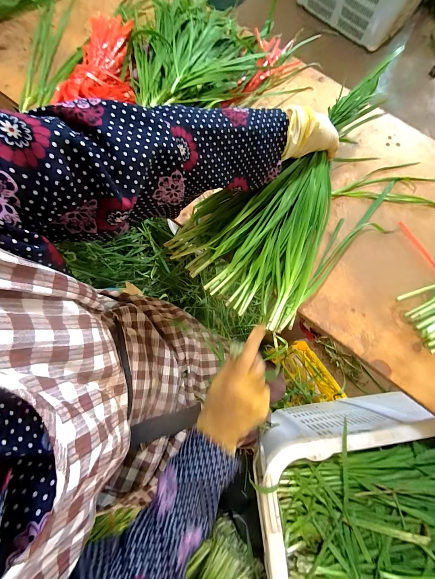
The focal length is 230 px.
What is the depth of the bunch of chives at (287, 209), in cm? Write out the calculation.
Edge pixels: (403, 46), (208, 293)
Physical size ≈ 49.8 cm
Size in the image = √((403 − 208)² + (293 − 46)²) = 315 px
Depth = focal length × physical size ÷ size in the image = 230 × 49.8 ÷ 315 = 36.4 cm
